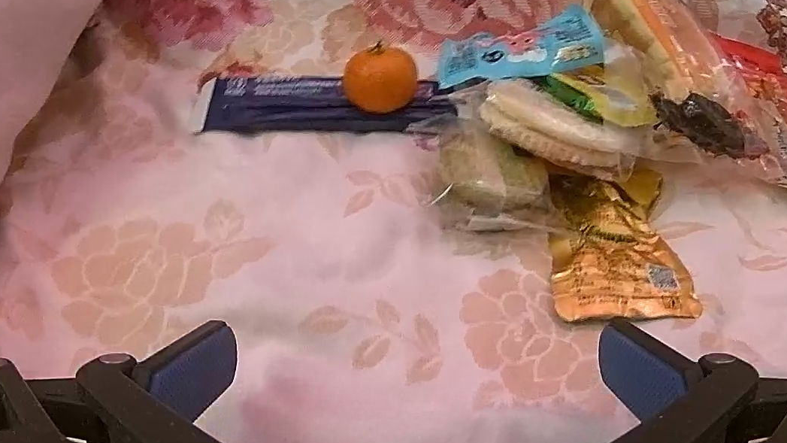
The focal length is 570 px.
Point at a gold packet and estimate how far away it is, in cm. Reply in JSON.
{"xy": [622, 266], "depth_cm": 21.4}
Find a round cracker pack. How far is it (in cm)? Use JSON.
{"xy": [562, 128], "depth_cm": 23.2}
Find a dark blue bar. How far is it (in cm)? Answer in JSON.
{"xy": [292, 107], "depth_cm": 27.5}
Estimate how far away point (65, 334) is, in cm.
16.4
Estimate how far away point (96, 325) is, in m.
0.171
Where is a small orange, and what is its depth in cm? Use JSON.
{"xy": [379, 78], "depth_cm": 26.0}
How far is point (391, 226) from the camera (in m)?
0.225
